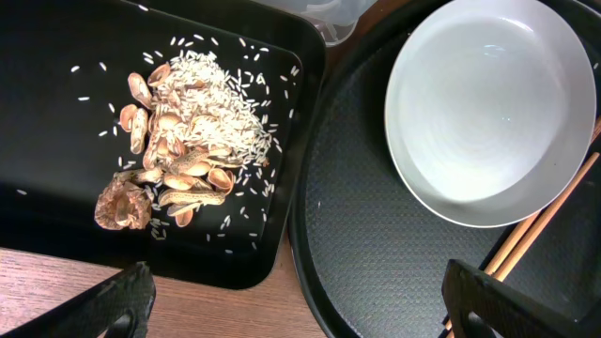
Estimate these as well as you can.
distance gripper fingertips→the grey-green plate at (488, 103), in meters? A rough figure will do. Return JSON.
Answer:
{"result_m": 0.25}
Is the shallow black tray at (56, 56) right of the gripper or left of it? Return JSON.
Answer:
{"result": "left"}
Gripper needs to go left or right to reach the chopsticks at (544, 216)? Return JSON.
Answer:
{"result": "right"}
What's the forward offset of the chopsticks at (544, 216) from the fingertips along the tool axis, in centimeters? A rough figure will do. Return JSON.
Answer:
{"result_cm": 16}
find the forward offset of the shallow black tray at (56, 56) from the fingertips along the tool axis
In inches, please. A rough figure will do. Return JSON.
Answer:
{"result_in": 6}
